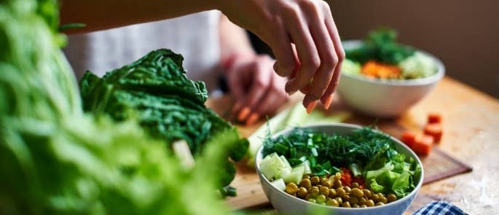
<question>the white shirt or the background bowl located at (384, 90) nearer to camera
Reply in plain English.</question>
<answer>Between the background bowl located at (384, 90) and the white shirt, the nearer to the camera turns out to be the background bowl.</answer>
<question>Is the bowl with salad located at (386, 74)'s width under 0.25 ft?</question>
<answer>no</answer>
